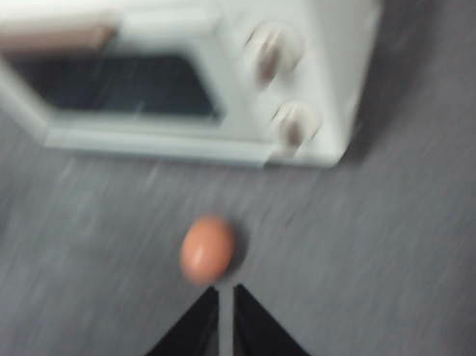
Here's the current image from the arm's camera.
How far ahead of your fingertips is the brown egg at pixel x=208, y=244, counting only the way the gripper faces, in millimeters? 220 mm forward.
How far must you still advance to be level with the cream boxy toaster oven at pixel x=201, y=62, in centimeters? 24.1 cm or so.
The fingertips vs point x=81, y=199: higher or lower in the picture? In the picture, the fingertips appear lower than point x=81, y=199.
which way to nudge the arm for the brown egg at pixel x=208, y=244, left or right Confirmed: left.
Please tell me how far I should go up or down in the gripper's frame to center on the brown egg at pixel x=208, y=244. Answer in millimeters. Go 99 mm down.
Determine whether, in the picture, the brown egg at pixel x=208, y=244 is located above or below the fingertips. The brown egg at pixel x=208, y=244 appears above the fingertips in the picture.
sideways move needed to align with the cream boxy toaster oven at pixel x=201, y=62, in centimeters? 1.7 cm left, more or less.
